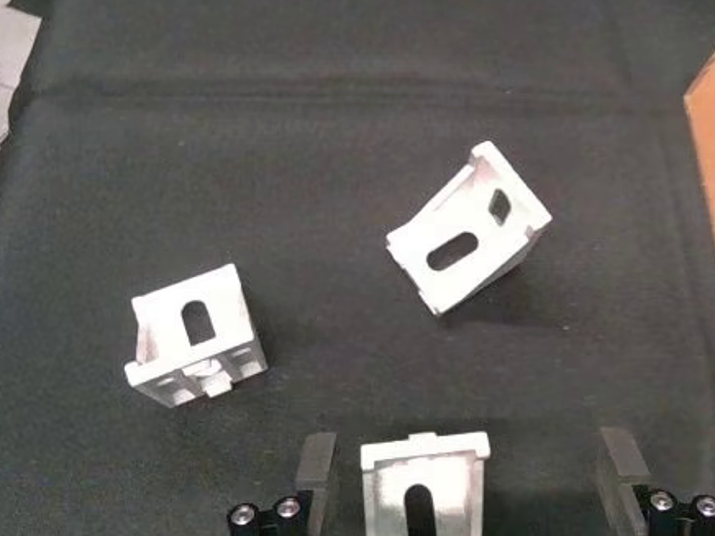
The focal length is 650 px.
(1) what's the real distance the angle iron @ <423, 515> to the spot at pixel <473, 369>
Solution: approximately 5.2 cm
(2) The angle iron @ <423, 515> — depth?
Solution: approximately 19.6 cm
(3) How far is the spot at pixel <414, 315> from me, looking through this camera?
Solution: approximately 23.2 cm
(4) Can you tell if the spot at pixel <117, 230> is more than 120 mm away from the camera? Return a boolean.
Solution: true
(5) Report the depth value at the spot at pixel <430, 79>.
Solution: approximately 26.6 cm
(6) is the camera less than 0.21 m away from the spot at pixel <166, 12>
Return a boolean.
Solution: false
